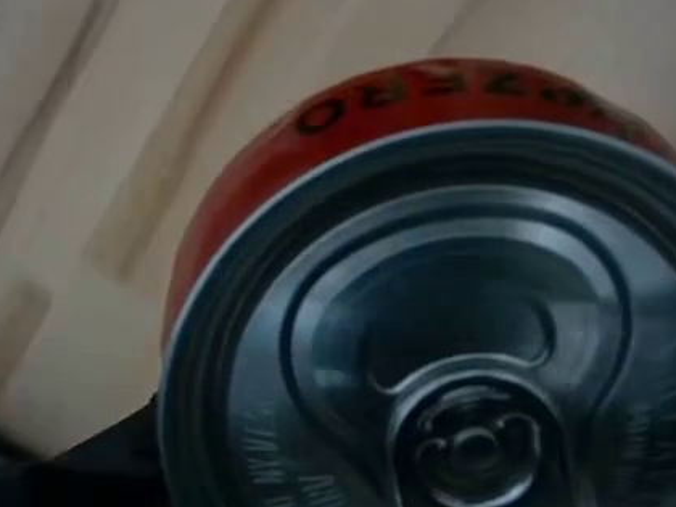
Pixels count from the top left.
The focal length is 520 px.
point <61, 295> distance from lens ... 11.5 inches.
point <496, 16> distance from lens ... 9.9 inches.
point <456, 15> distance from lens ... 9.9 inches.
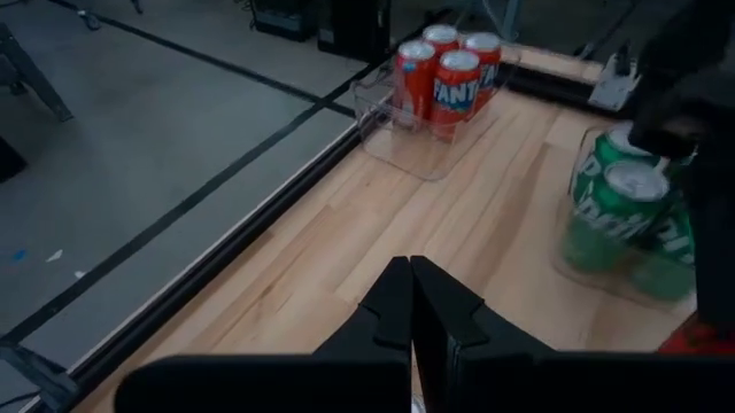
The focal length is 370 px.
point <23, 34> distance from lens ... 119.5 inches.
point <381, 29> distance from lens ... 101.6 inches.
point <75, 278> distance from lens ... 58.0 inches.
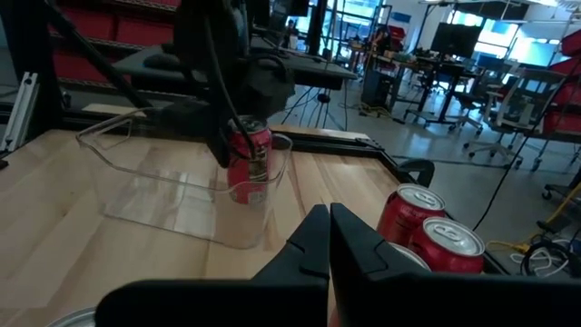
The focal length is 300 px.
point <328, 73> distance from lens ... 40.1 inches.
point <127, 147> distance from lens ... 22.5 inches.
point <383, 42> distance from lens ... 182.5 inches.
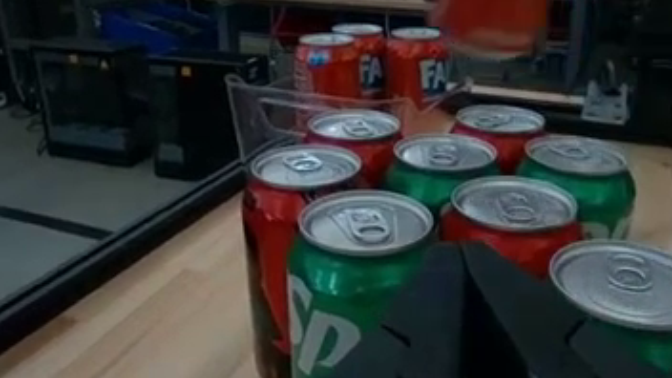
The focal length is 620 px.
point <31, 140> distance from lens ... 135.5 inches.
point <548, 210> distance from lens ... 10.2 inches.
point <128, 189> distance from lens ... 110.9 inches.
